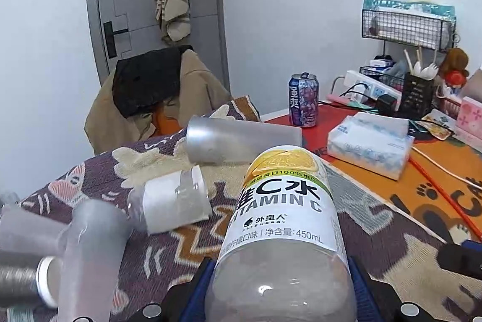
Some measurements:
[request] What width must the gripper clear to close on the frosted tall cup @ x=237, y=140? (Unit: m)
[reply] Just about 0.069 meters.
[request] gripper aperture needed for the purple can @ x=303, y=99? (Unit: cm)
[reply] roughly 6.3 centimeters
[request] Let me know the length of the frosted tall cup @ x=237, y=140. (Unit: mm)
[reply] 188 millimeters.
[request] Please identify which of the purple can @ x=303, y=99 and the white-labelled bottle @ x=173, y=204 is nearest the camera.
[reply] That's the white-labelled bottle.
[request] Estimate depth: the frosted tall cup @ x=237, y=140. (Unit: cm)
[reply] Estimated at 41.0 centimeters.
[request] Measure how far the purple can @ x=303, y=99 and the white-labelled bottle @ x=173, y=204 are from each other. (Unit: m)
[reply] It comes to 0.352 meters.
